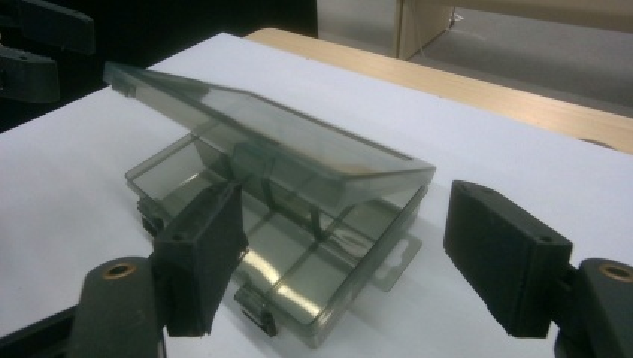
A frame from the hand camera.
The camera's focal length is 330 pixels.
The actual distance between the spot at <57, 185> and the spot at <481, 343> is close to 382 mm.
The spot at <348, 309> has a depth from the camera of 208 mm.
Between the spot at <317, 54> and the spot at <509, 60>, the distance is 1663 mm.
The Euclidean distance from the spot at <588, 52> to the spot at <348, 309> measures 2218 mm.
Looking through the camera, the spot at <509, 60> is about 1736 mm away.
From the viewpoint of this photo, the spot at <481, 343> is 188 mm away.
Between the spot at <317, 54> and the spot at <57, 185>, the one that comes first in depth is the spot at <57, 185>.
